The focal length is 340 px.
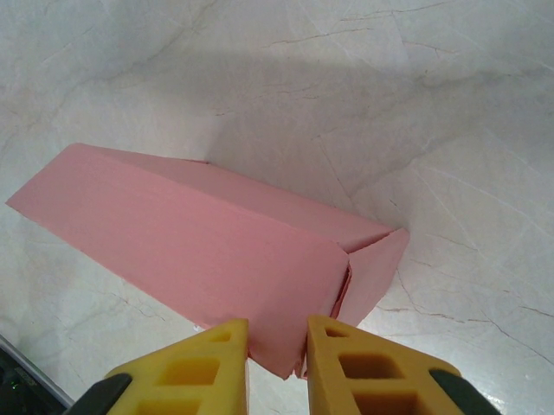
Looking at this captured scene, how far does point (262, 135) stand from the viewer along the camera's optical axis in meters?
0.231

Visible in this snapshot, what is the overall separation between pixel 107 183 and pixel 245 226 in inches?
2.80

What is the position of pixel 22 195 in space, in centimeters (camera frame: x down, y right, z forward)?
(-0.6, -11.8, 16.0)

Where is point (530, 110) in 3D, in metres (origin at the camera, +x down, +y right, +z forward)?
(-0.046, 0.119, 0.156)

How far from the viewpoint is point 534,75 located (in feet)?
0.506

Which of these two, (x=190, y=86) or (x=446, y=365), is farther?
(x=190, y=86)

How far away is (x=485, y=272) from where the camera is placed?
169 millimetres

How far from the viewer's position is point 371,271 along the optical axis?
0.130m

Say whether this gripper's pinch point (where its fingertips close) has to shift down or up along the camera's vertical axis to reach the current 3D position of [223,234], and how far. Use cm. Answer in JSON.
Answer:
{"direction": "up", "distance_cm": 2.6}

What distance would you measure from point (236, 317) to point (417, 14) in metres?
0.177

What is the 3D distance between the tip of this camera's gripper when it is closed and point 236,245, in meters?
0.032

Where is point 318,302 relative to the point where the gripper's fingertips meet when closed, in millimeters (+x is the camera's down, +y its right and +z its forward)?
(-9, 11, 3)

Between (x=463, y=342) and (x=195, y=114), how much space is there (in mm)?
229

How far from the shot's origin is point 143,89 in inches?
11.33

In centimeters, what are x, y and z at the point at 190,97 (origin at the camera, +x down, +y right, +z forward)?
(-8.6, -6.3, 26.1)

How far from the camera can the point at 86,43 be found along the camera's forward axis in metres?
0.325

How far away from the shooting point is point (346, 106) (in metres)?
0.199

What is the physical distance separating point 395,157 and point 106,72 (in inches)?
10.69

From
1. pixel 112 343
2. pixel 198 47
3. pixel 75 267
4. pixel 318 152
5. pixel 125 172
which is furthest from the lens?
pixel 75 267

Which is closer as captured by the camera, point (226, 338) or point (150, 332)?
point (226, 338)

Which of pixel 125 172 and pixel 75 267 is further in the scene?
pixel 75 267

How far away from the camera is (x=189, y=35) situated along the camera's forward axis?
25.8 centimetres

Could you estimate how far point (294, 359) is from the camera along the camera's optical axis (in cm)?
9.0

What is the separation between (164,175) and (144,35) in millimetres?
202

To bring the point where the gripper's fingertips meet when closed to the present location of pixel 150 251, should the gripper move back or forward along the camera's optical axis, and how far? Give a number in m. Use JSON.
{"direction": "forward", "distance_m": 0.028}

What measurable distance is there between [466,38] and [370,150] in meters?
0.070

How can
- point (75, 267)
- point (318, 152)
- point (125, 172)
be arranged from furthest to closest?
point (75, 267) → point (318, 152) → point (125, 172)
